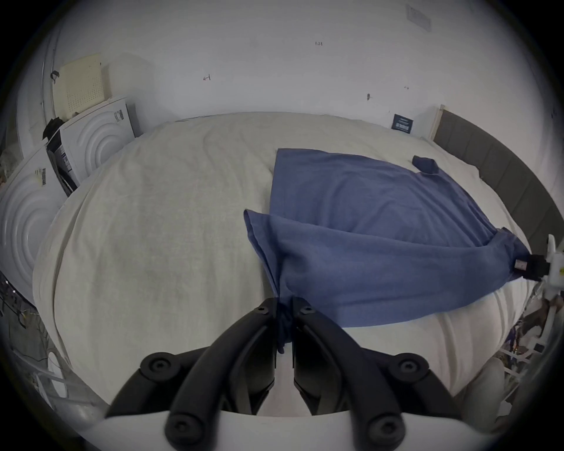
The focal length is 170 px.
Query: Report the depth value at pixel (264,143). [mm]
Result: 412
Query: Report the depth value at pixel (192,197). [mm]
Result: 259
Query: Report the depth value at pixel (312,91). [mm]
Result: 756
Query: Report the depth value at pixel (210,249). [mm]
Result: 196
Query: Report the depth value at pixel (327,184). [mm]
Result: 274
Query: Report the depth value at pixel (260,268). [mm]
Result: 183
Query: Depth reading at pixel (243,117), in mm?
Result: 675
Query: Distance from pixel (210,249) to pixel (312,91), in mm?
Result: 1019
